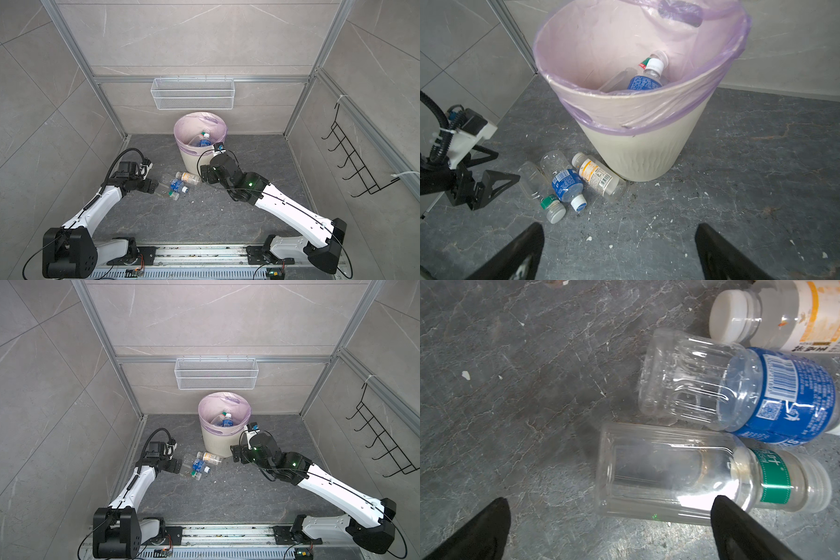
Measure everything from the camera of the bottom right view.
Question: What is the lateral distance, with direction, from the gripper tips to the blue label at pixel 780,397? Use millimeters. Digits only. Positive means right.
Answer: 107

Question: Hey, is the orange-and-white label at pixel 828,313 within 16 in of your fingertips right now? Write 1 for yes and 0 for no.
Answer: 1

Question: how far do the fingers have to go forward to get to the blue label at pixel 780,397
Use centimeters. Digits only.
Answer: 5

